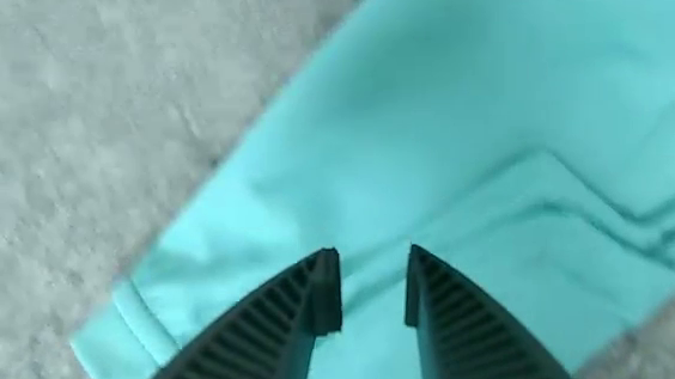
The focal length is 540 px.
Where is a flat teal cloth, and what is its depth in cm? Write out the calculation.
Location: (505, 69)
Opposite edges: (321, 47), (633, 326)
Size in the image = sqrt((633 - 321)^2 + (326 - 47)^2) = 419 px
Real size ≈ 14.9 cm
Depth = focal length * real size / size in the image = 540 * 14.9 / 419 = 19.2 cm
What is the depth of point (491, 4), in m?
0.192
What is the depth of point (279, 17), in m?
0.199
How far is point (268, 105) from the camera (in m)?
0.200
